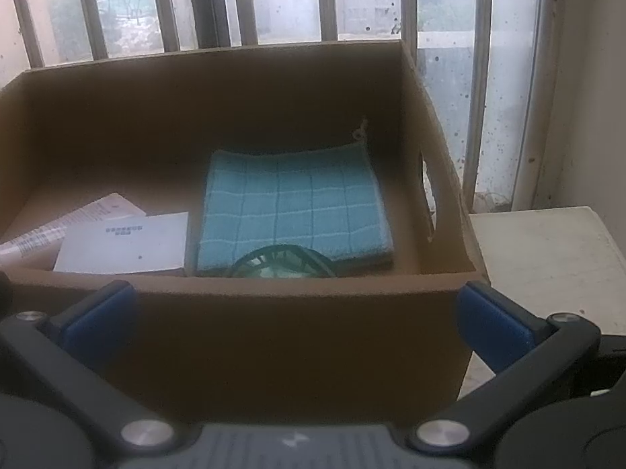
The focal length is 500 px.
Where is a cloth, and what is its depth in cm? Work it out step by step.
Pixel: (319, 200)
Edge pixels: (203, 214), (381, 202)
Span in the image = √((381 - 203)² + (214 - 202)²) = 178 px
Physical span ≈ 14.6 cm
Depth = focal length · physical span / span in the image = 500 · 14.6 / 178 = 41.0 cm
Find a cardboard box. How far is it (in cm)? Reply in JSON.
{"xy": [372, 345], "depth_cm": 17.6}
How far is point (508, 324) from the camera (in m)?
0.09
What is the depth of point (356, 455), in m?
0.05
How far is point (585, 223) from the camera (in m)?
0.41
